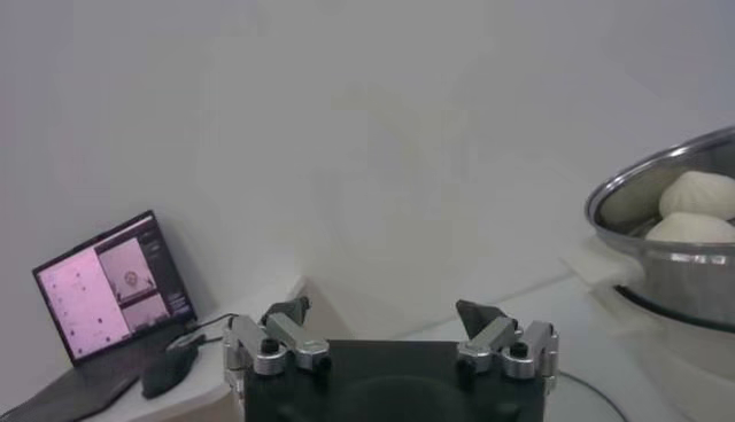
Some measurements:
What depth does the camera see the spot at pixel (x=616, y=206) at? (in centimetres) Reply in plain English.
In this image, the depth of the spot at pixel (x=616, y=206) is roughly 44.6 cm.
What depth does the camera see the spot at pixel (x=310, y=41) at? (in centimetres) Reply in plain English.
In this image, the depth of the spot at pixel (x=310, y=41) is roughly 68.1 cm.
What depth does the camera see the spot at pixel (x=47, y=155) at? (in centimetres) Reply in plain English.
In this image, the depth of the spot at pixel (x=47, y=155) is roughly 81.2 cm.
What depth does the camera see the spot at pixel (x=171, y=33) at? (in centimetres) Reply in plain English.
In this image, the depth of the spot at pixel (x=171, y=33) is roughly 71.6 cm.
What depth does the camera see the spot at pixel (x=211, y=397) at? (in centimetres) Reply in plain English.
In this image, the depth of the spot at pixel (x=211, y=397) is roughly 46.1 cm.
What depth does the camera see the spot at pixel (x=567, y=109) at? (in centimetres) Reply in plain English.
In this image, the depth of the spot at pixel (x=567, y=109) is roughly 64.2 cm.
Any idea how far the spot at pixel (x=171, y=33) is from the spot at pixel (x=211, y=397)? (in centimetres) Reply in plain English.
As the crow flies, the spot at pixel (x=171, y=33) to the spot at pixel (x=211, y=397) is 65.0 cm.
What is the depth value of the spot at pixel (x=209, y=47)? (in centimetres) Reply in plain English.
The spot at pixel (x=209, y=47) is at a depth of 71.0 cm.
